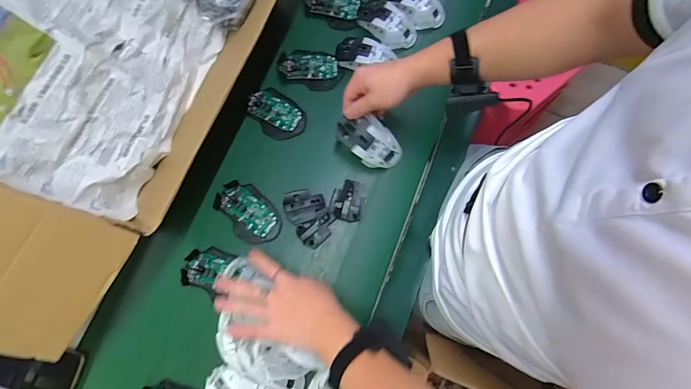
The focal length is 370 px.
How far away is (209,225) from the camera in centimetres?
68.4

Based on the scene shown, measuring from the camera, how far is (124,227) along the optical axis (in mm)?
446

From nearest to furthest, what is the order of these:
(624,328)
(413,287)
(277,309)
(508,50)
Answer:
(624,328), (508,50), (277,309), (413,287)

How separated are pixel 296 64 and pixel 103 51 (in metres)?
0.290

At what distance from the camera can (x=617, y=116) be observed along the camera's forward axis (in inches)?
10.88

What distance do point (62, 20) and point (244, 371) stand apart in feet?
1.636

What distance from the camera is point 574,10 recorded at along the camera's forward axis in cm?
38.9

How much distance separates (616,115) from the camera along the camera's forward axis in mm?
277

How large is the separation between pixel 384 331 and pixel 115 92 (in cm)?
50.4

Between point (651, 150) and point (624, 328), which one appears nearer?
point (624, 328)

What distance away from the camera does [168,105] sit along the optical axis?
544 mm

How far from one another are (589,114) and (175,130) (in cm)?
53.3

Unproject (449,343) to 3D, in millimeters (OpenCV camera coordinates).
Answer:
(162, 232, 577)

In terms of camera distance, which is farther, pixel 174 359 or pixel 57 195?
pixel 174 359

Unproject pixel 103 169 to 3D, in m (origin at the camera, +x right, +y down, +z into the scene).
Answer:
(-0.317, -0.033, 0.486)

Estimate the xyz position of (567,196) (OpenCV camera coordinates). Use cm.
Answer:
(17.3, 0.2, 28.9)

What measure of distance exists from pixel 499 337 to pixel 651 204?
0.761 feet

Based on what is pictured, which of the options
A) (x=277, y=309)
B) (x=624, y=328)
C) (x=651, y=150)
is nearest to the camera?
(x=624, y=328)

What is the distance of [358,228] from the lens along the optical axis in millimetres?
605

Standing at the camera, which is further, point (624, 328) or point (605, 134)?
point (605, 134)

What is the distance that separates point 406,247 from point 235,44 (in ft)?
1.410

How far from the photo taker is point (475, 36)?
0.453m

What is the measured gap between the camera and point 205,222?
2.238 ft
